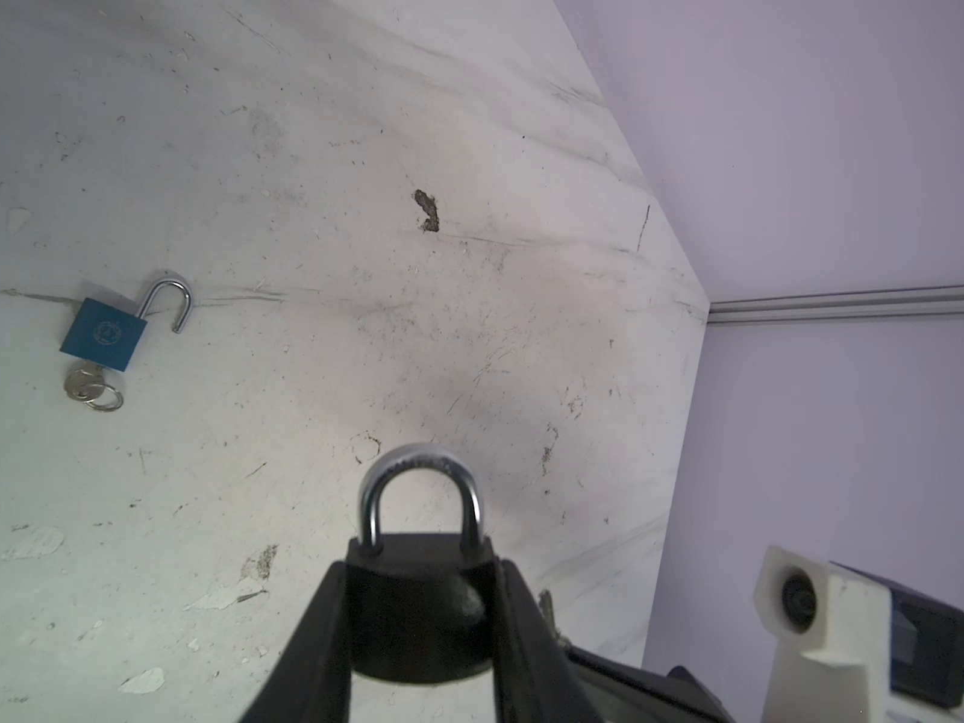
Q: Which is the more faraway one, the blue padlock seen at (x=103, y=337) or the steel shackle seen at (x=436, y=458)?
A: The blue padlock
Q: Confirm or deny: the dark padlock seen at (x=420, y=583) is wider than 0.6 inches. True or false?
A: True
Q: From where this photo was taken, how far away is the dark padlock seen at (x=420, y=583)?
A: About 3.1 inches
